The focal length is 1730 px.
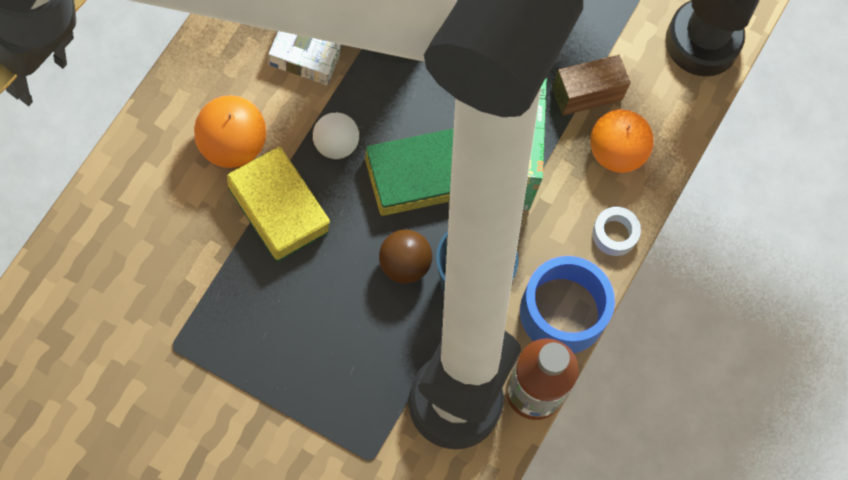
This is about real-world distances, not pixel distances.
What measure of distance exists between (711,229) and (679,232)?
5.6cm

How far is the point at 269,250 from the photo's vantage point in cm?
184.3

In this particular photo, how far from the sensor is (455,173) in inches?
49.17

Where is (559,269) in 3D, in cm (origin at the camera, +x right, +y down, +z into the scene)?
(14.4, 3.1, 184.0)

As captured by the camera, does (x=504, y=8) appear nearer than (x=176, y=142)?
Yes

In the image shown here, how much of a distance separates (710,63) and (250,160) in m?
0.527

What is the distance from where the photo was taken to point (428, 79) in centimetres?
193.7

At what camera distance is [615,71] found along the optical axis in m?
1.911

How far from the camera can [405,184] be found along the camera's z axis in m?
1.858

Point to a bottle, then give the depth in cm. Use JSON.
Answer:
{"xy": [541, 379], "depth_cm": 172.1}

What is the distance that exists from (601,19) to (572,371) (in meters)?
0.462

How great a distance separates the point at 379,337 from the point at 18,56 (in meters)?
0.576

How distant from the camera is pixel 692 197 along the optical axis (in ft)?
9.652

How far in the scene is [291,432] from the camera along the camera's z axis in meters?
1.784

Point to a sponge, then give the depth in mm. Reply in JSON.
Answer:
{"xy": [411, 171], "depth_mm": 1864}

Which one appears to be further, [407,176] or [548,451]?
[548,451]

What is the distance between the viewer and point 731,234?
2925 mm

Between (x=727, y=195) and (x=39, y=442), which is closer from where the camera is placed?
(x=39, y=442)

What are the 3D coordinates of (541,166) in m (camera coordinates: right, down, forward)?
(0.123, -0.077, 1.813)
